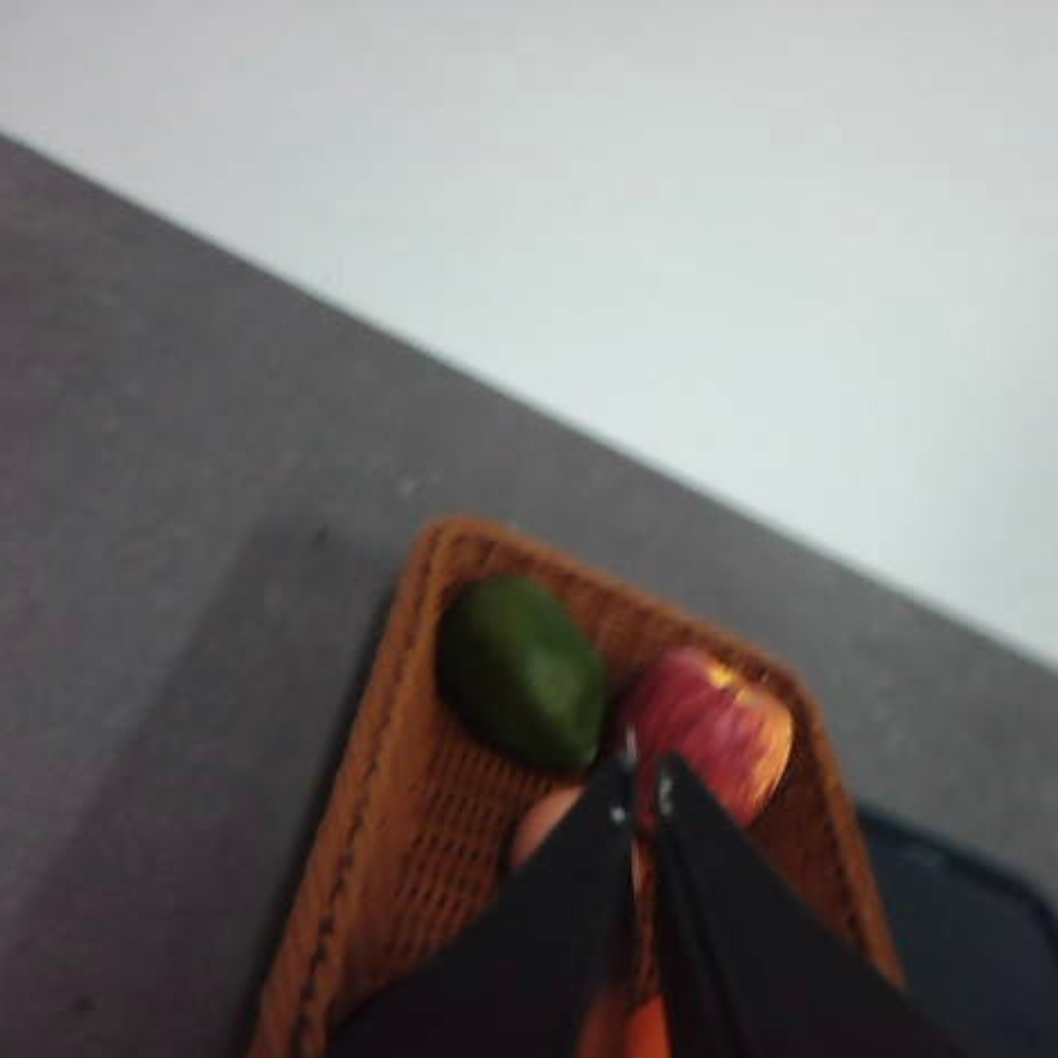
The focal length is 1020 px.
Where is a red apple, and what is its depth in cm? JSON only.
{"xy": [693, 709], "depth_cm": 38.5}
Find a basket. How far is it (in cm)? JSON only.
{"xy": [427, 806], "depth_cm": 36.6}
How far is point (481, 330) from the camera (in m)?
0.72
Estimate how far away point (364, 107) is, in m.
0.64
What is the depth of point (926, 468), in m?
0.79
